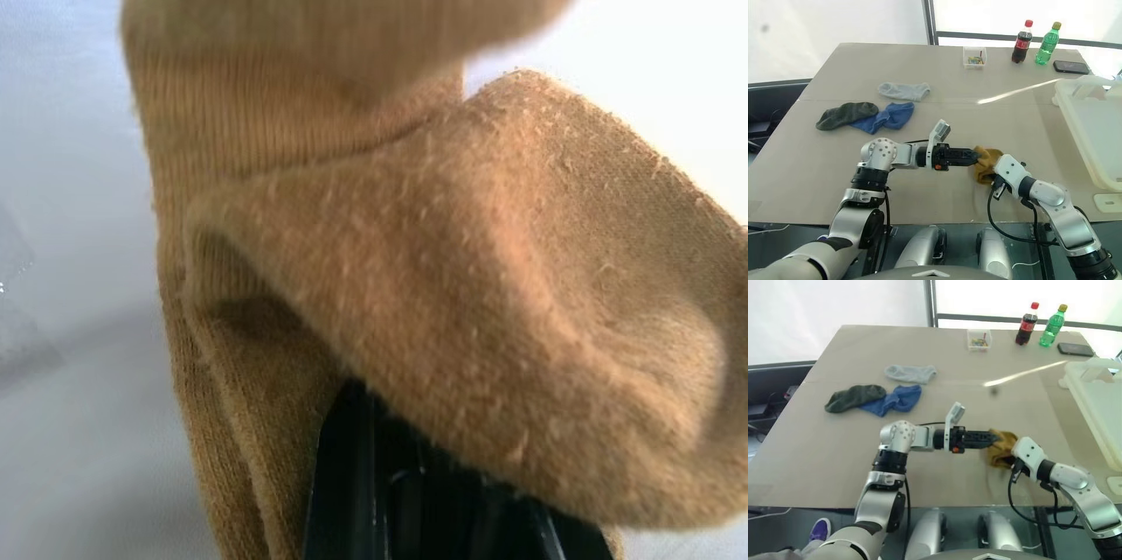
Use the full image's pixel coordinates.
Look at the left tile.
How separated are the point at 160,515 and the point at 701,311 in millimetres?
102

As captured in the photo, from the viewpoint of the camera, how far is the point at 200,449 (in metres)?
0.077

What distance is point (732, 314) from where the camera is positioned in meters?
0.083

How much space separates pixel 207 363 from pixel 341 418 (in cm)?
2.7

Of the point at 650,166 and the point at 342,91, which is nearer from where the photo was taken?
the point at 342,91

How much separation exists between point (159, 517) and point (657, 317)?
3.61 inches

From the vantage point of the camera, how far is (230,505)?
7.5cm

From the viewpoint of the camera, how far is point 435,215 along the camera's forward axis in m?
0.058

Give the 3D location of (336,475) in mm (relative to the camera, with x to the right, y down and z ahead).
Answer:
(-4, 26, 60)

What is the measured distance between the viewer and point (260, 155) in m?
0.068

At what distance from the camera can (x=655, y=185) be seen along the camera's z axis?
0.294 ft

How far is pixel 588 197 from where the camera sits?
0.083 meters

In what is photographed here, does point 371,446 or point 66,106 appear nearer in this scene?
point 371,446

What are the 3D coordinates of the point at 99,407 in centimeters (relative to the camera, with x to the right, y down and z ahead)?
(-5.0, 2.4, 8.6)

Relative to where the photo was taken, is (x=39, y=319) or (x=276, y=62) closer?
(x=276, y=62)

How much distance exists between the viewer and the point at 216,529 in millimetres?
74

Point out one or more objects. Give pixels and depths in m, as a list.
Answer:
- knit [446, 303]: 0.056 m

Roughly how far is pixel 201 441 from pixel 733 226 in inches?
4.17
